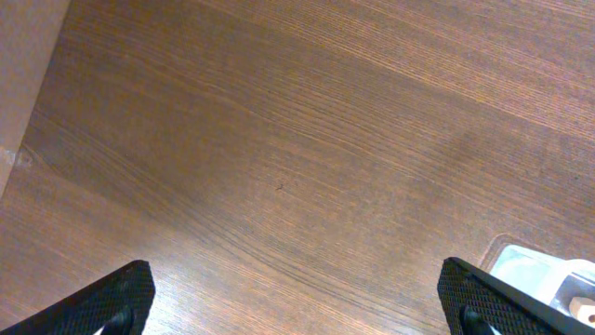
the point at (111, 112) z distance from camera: 0.393 m
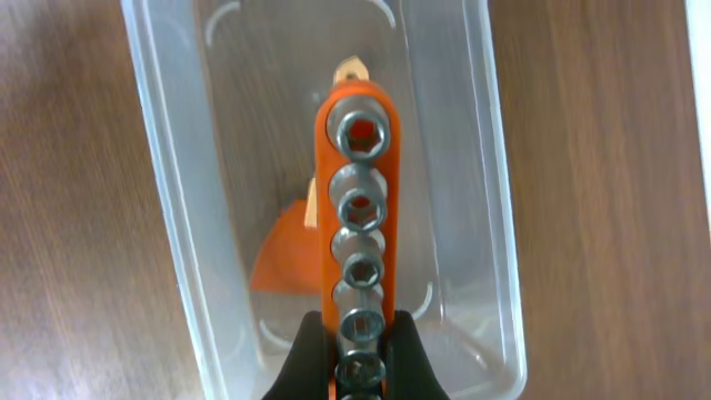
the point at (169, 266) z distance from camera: 0.275 m
